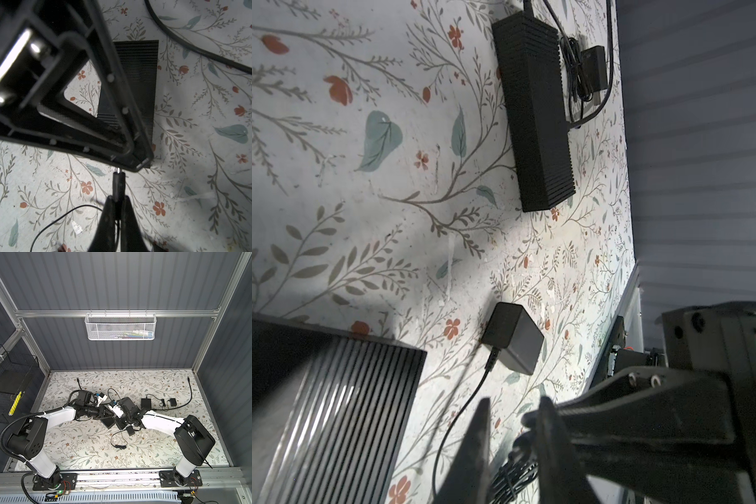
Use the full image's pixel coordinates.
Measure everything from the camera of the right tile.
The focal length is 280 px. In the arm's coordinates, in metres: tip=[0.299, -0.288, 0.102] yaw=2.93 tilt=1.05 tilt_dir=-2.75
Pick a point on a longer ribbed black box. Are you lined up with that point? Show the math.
Longer ribbed black box: at (534, 109)
Going straight down, the gripper lands at: (400, 377)
Gap right in the image ~ 0.114 m
Gap up in the image ~ 0.165 m
Image right, in the arm's axes = (cos(yaw), sin(yaw)) = (cos(2.93), sin(2.93)) = (-0.978, 0.210)
Image up, in the arm's axes = (-sin(yaw), cos(yaw)) = (-0.210, -0.978)
Move = gap right * image right + gap up * image up = 0.114 * (-0.978, 0.210) + 0.165 * (-0.210, -0.978) = (-0.146, -0.137) m
Goal = tip + move = (0.299, -0.288) + (-0.146, -0.137) = (0.153, -0.425) m
Length of the move = sqrt((-0.146)**2 + (-0.137)**2) = 0.200 m
Lined up (within 0.02 m)? 0.200 >= 0.02, so no
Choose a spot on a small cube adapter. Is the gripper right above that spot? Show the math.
Small cube adapter: at (515, 345)
Going straight down, the gripper lands at: (400, 377)
Gap right in the image ~ 0.098 m
Gap up in the image ~ -0.007 m, ignoring height (the point only appears above the landing spot because of the viewpoint)
Image right, in the arm's axes = (cos(yaw), sin(yaw)) = (cos(2.93), sin(2.93)) = (-0.978, 0.210)
Image up, in the arm's axes = (-sin(yaw), cos(yaw)) = (-0.210, -0.978)
Move = gap right * image right + gap up * image up = 0.098 * (-0.978, 0.210) + (-0.007) * (-0.210, -0.978) = (-0.094, 0.027) m
Goal = tip + move = (0.299, -0.288) + (-0.094, 0.027) = (0.205, -0.261) m
Length of the move = sqrt((-0.094)**2 + 0.027**2) = 0.098 m
Lined up (within 0.02 m)? 0.098 >= 0.02, so no
